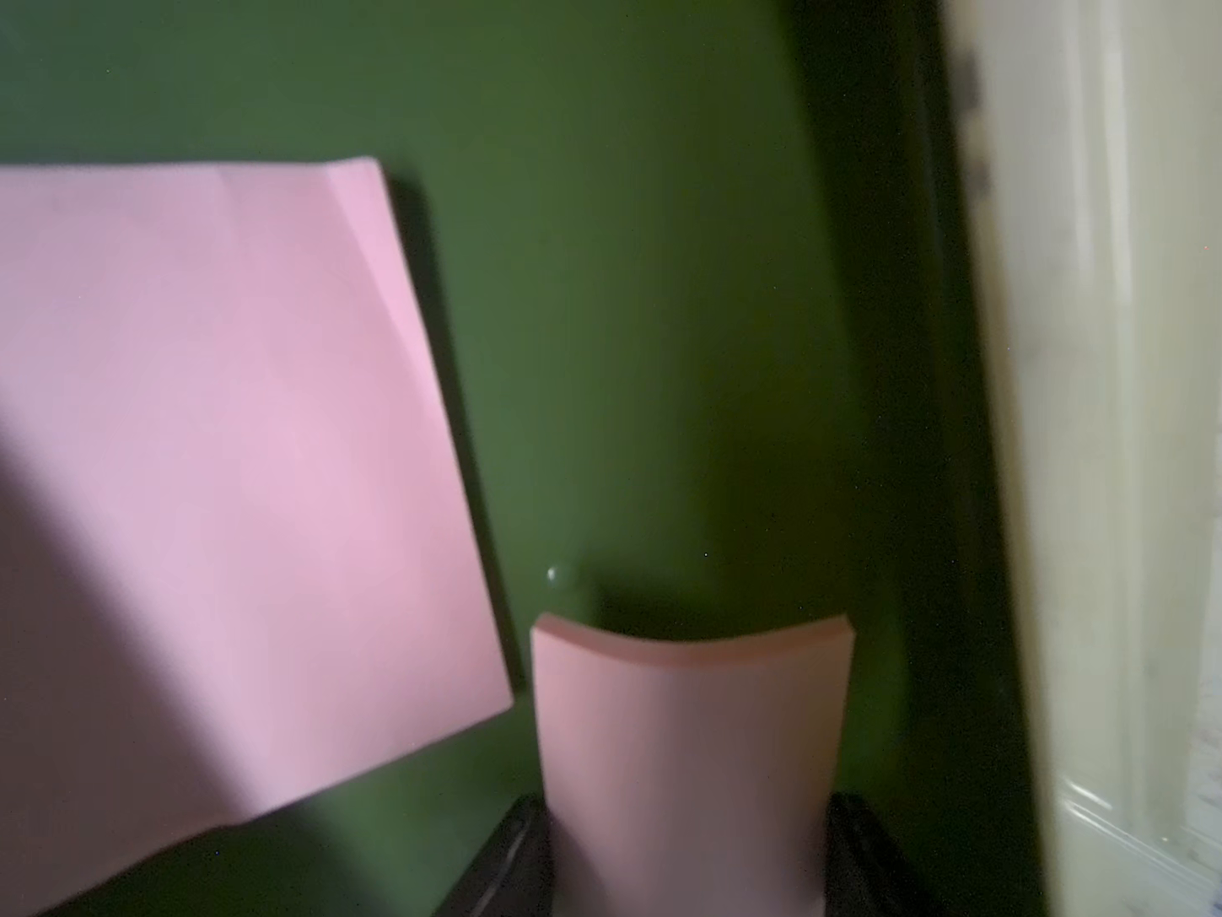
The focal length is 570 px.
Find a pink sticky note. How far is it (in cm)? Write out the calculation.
Pixel: (180, 613)
Edges: (172, 166), (187, 835)
Size in the image = sqrt((187 - 172)^2 + (835 - 166)^2) = 669 px
True size ≈ 7.9 cm
Depth = focal length * true size / size in the image = 570 * 7.9 / 669 = 6.7 cm
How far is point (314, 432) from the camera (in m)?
0.076
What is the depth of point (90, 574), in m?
0.068
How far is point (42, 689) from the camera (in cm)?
6.7
